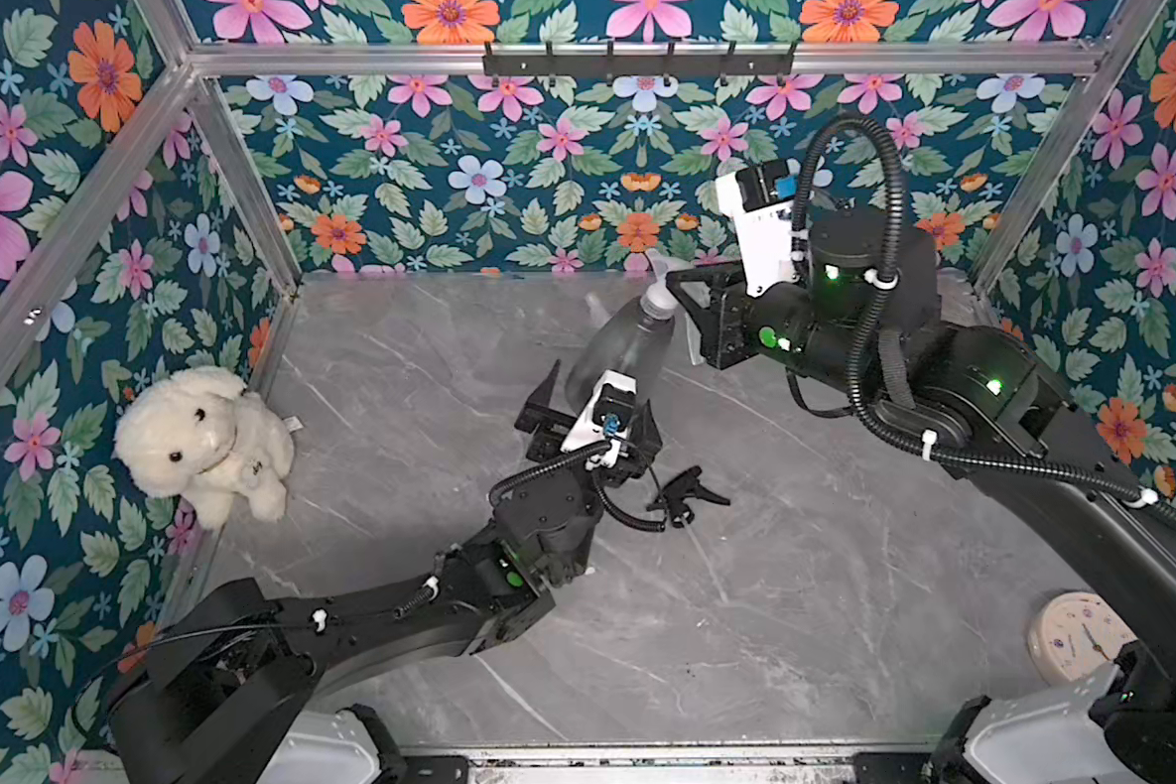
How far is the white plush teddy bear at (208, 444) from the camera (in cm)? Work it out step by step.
Opposite edges: (131, 393), (286, 495)
Physical span ~ 22.4 cm
Apparent span = sqrt((286 - 131)**2 + (495 - 393)**2) = 186 px
Focal length ~ 730 px
Distance from the camera = focal length * physical span / apparent span = 730 * 22.4 / 186 = 87.9 cm
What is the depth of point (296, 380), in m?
1.106
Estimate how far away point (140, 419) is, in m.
0.826
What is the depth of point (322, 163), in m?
1.095
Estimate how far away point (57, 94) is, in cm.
75.4
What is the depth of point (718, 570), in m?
0.910
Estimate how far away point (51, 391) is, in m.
0.755
